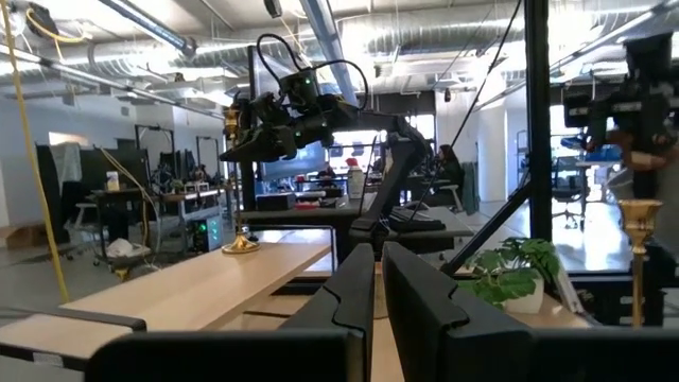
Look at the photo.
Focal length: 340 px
Q: In this wrist-cam shot, is the gold holder at (640,208) right of the fingers? Return a boolean.
A: True
Q: What forward advance puts the fingertips level with the gold holder at (640,208)? Tell me briefly.
A: 174 mm ahead.
